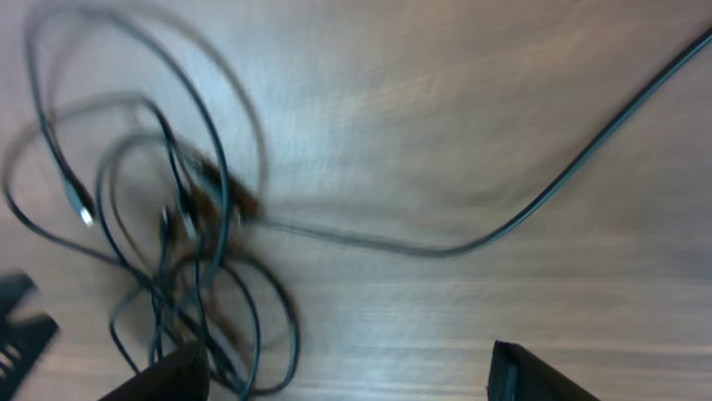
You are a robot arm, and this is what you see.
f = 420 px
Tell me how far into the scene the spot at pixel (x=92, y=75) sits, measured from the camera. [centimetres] About 28.0cm
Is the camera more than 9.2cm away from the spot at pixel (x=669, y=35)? Yes
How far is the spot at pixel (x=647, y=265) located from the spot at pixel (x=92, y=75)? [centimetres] About 33.5cm
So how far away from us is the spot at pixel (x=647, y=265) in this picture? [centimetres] About 17.3cm
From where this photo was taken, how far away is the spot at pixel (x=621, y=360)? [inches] About 7.3in
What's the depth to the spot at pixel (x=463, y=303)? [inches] About 8.3in
